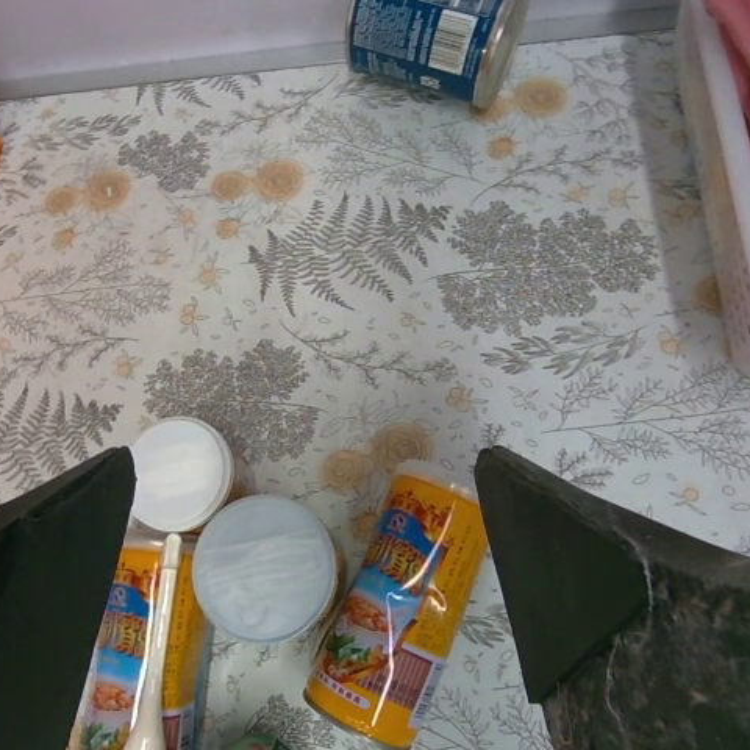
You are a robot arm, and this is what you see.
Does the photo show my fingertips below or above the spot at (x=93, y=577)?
In the photo, the fingertips are above the spot at (x=93, y=577).
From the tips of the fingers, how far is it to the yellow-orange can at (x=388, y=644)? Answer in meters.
Looks like 0.208 meters.
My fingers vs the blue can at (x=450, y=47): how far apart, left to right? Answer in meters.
Probably 0.099 meters right.
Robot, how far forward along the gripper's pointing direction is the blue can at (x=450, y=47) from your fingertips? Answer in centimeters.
Estimated 37.2 centimeters.
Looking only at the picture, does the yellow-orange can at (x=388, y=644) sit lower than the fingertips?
Yes.
